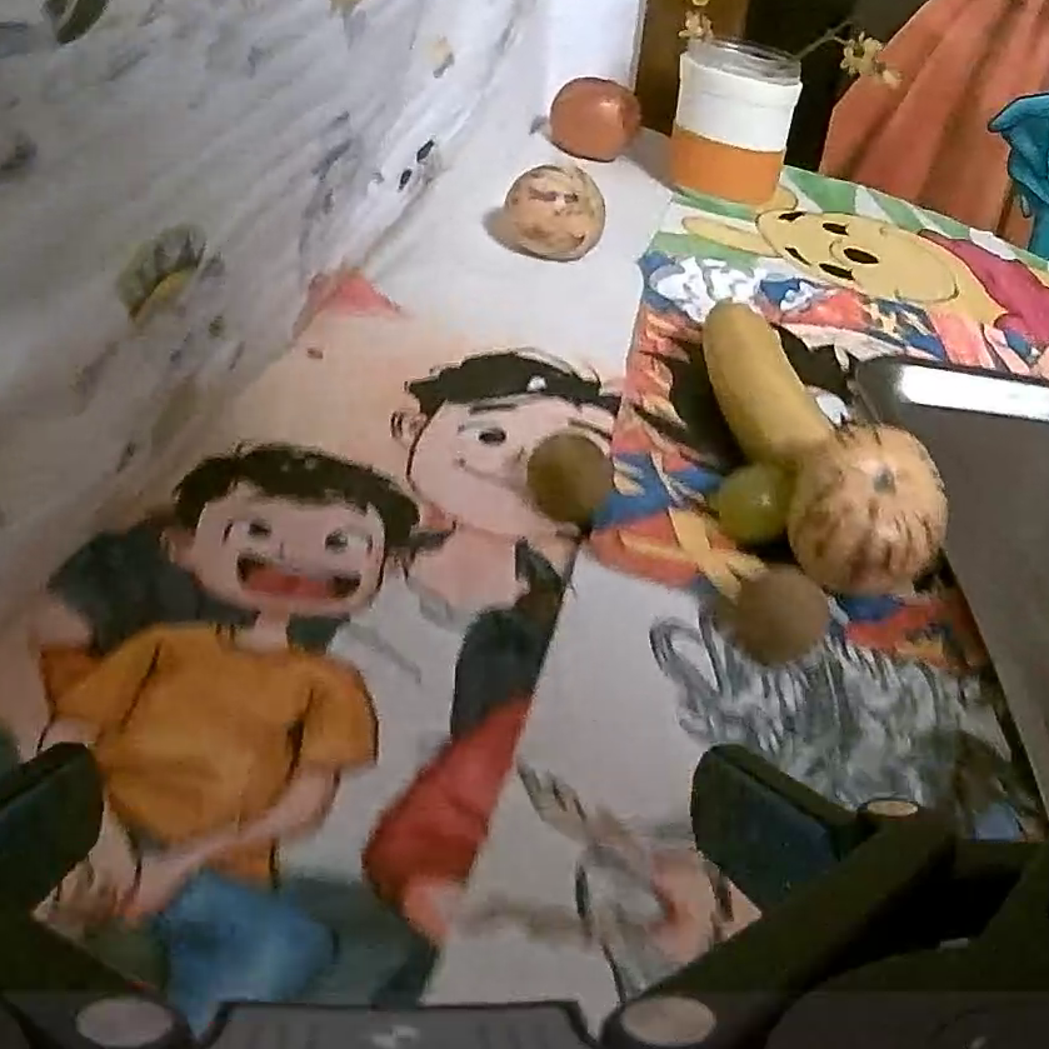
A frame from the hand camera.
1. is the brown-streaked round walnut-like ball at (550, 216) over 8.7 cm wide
No.
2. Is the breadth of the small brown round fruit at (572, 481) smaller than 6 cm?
Yes.
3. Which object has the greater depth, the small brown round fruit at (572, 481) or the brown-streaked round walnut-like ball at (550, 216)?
The brown-streaked round walnut-like ball.
